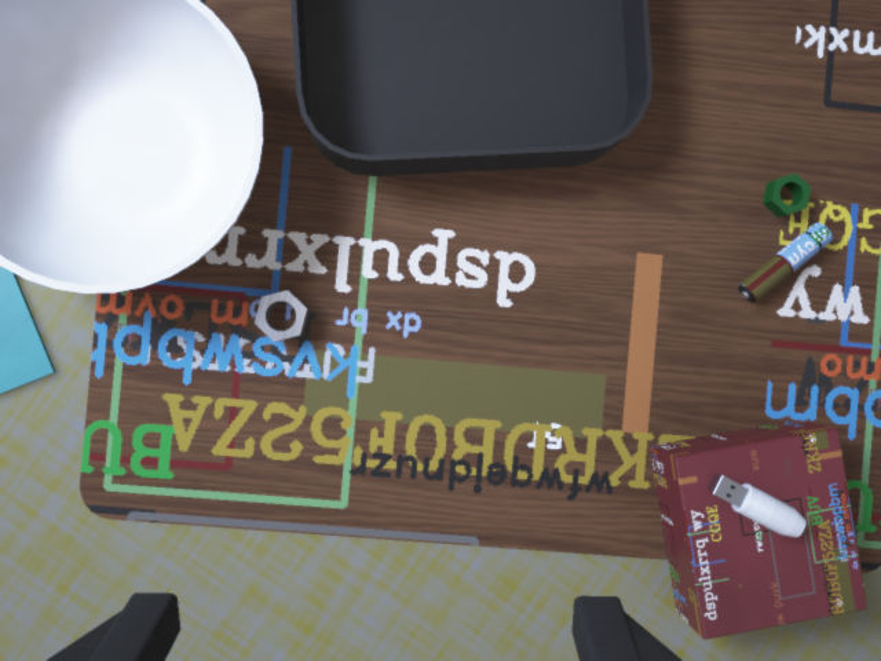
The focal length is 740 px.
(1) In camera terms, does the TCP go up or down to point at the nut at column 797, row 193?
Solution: up
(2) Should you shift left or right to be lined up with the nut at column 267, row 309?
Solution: left
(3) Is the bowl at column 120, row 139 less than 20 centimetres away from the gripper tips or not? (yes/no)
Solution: No
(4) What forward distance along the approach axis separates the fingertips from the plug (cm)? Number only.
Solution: 14.2
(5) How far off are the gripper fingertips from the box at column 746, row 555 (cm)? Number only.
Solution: 21.4
